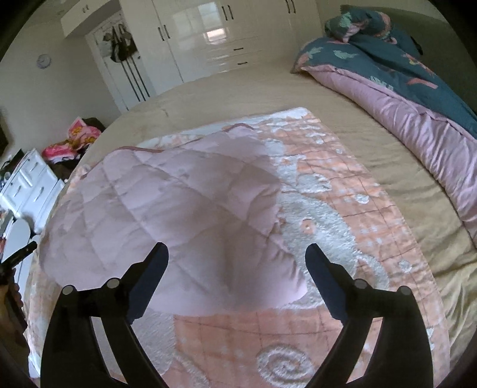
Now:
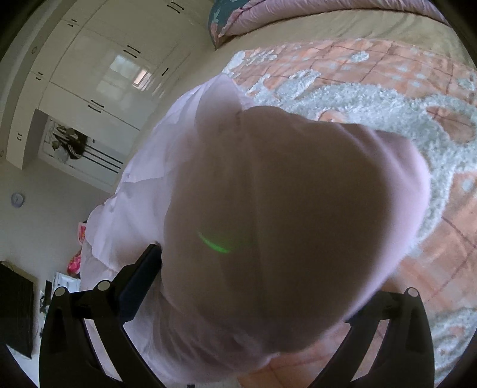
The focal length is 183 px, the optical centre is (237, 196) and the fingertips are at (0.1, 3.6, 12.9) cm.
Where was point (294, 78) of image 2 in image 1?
[315, 178]
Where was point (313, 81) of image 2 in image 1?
[322, 192]
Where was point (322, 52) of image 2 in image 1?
[347, 173]
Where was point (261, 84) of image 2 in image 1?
[296, 160]
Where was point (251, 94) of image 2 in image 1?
[285, 161]
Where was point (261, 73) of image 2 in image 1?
[301, 151]
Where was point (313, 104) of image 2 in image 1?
[308, 208]
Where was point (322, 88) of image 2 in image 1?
[322, 202]
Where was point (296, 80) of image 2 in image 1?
[315, 180]
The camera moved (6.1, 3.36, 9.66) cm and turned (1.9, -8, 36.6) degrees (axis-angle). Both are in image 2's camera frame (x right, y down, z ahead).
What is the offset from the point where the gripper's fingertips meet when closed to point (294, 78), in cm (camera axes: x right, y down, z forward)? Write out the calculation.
In image 1: (315, 178)
Lens distortion: too large to triangulate
Depth by eye ≈ 17.9 cm
Right of the camera ≈ 6.8 cm
Down from the camera ≈ -14.0 cm
Offset = (right, down, depth) - fingertips = (6.8, -14.0, 17.9) - (0.1, 3.6, 12.9) = (6.7, -17.6, 5.0) cm
Between the fingers? no
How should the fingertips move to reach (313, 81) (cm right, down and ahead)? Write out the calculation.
In image 1: (322, 192)
Lens distortion: too large to triangulate
Depth by eye ≈ 15.5 cm
Right of the camera ≈ 8.1 cm
Down from the camera ≈ -12.2 cm
Offset = (right, down, depth) - fingertips = (8.1, -12.2, 15.5) - (0.1, 3.6, 12.9) = (8.0, -15.8, 2.6) cm
Between the fingers? no
